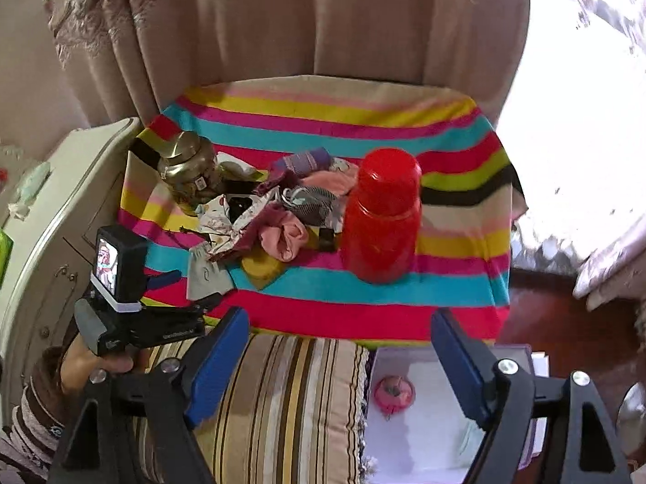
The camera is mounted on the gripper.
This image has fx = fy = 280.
To fit around the tall red plastic jar, the fingers should spread 0.113 m.
Measured from the camera, the pink cloth at (286, 234) is 0.512 m away.
Of the two, the white box and the grey cloth at (205, 275), the one nearest the camera is the white box.
Of the pair the striped cushion and the brass pot, the one farther out is the brass pot.
Between the tall red plastic jar and the striped cloth at (381, 304), the nearer to the camera turns out to be the tall red plastic jar.
